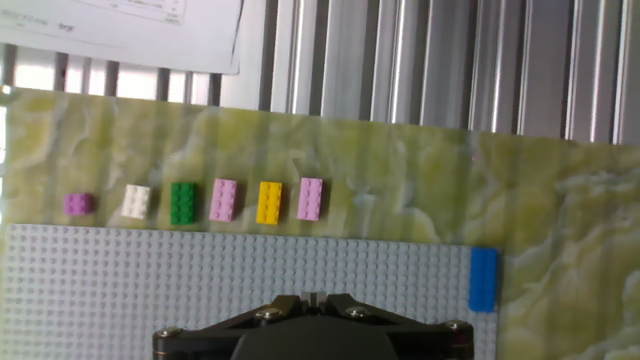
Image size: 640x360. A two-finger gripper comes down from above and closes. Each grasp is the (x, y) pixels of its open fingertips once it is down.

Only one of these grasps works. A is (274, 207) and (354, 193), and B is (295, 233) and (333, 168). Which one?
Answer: B

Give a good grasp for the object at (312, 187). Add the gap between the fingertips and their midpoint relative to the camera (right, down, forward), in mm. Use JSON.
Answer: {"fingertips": [[309, 153], [311, 245]], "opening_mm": 72, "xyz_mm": [-10, 18, 352]}

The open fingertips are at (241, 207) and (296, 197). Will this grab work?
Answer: No

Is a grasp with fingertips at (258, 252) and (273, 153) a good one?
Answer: Yes

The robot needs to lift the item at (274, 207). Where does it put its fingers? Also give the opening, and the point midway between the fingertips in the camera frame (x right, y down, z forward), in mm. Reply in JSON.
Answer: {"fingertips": [[249, 203], [288, 204]], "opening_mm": 31, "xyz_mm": [-42, 22, 351]}

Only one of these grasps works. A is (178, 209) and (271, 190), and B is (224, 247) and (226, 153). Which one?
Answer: B

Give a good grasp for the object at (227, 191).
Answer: [[220, 238], [228, 161]]

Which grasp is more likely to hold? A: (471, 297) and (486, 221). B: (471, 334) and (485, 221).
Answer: B

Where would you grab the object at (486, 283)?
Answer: [[453, 275], [505, 279]]

